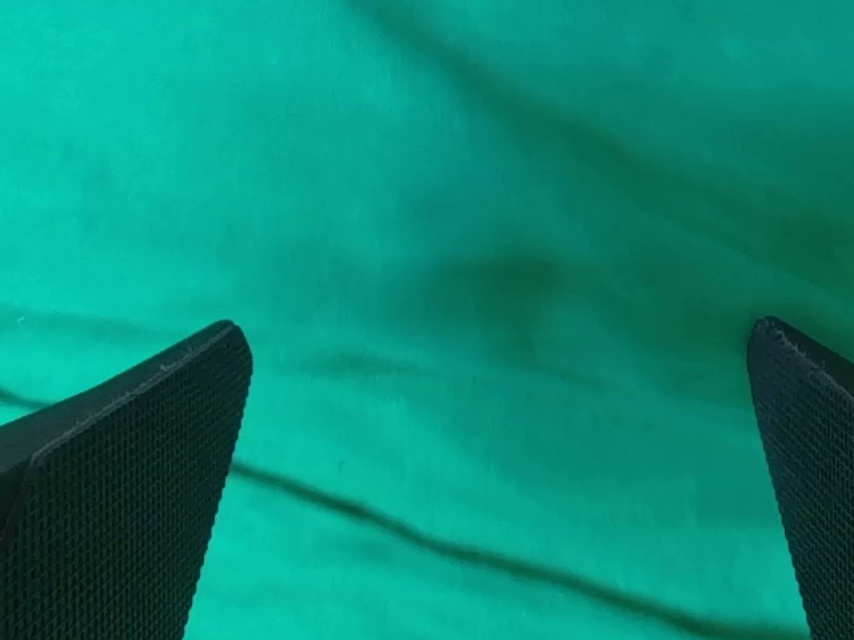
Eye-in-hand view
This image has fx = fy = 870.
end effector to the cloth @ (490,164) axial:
4.4 centimeters
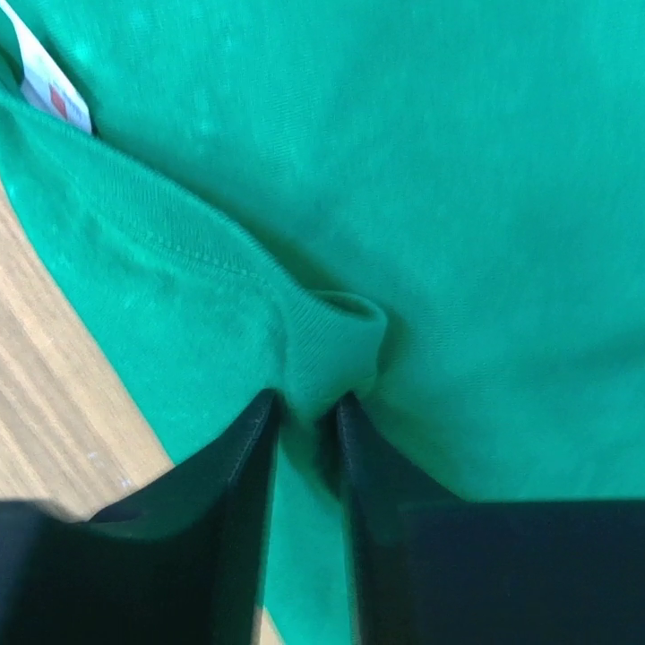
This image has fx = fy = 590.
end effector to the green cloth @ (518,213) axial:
1.7 centimeters
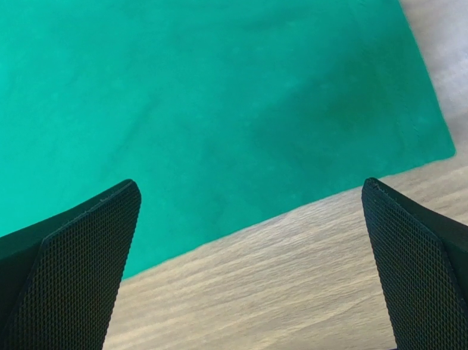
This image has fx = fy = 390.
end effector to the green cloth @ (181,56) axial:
8.6 centimeters
